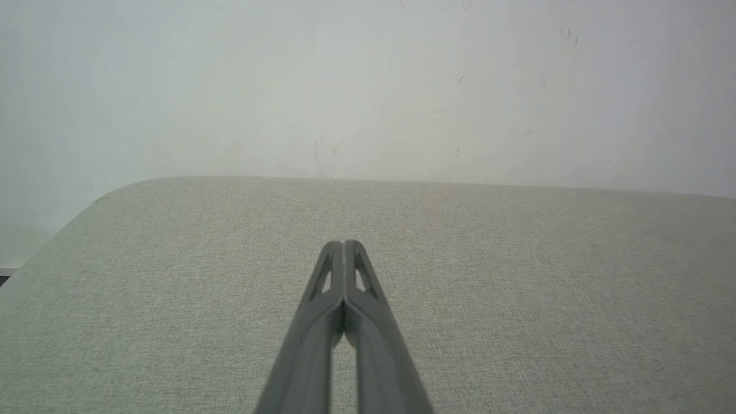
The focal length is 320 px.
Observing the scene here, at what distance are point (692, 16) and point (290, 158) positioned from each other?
717mm

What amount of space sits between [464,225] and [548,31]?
0.378 meters

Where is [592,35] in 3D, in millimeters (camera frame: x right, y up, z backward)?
(360, 276, -513)

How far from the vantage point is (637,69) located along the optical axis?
553 mm

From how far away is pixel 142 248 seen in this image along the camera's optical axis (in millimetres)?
293

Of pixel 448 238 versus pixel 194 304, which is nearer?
pixel 194 304

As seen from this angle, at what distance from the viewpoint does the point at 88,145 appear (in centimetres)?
54.3

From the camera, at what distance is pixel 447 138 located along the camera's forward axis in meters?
0.599

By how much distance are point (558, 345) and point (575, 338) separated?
0.057 ft

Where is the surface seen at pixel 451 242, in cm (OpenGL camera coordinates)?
(8.3, -3.6, -32.5)

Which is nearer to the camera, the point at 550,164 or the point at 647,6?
the point at 647,6

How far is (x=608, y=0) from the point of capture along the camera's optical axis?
1.589 ft

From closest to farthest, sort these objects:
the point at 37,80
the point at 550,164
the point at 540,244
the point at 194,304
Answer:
the point at 194,304, the point at 540,244, the point at 37,80, the point at 550,164

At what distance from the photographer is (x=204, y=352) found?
0.677 feet

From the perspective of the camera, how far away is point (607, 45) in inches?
20.69

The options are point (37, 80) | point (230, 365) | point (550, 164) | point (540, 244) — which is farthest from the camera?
point (550, 164)

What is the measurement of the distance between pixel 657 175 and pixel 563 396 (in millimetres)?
721

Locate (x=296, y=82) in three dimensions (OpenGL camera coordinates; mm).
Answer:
(-117, 204, -517)

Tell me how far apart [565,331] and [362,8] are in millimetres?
469

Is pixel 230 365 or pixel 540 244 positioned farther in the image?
pixel 540 244

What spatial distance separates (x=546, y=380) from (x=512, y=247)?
13.6cm

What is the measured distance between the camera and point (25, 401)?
17.4 cm

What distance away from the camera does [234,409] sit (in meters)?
0.180
